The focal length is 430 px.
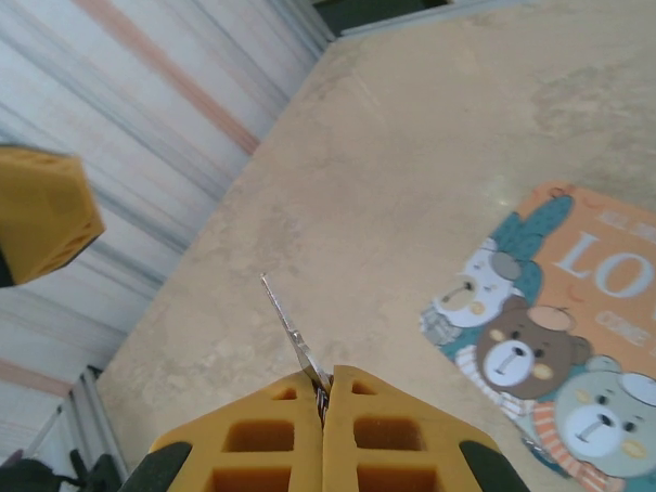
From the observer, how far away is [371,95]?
0.596 meters

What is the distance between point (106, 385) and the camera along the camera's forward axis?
0.638m

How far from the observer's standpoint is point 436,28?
0.582 metres

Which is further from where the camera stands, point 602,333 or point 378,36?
point 378,36

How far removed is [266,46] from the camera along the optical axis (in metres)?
0.764

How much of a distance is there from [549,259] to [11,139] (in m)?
0.673

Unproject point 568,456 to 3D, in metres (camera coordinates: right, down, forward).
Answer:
(0.108, 0.094, 0.192)

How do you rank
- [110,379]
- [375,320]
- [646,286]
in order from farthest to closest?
[110,379] → [375,320] → [646,286]

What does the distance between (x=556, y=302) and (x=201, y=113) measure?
65.6 cm

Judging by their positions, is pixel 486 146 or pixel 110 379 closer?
pixel 486 146

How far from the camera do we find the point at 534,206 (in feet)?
0.875

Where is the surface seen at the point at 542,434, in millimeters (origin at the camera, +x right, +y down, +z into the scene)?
(101, 89, 202)

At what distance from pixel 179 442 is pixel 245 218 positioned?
0.586 m

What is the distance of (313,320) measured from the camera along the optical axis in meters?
0.440

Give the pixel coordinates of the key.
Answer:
(291, 331)

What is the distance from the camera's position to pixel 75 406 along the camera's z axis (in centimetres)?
66.2

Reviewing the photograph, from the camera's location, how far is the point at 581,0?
43.7 cm

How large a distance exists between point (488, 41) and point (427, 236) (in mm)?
268
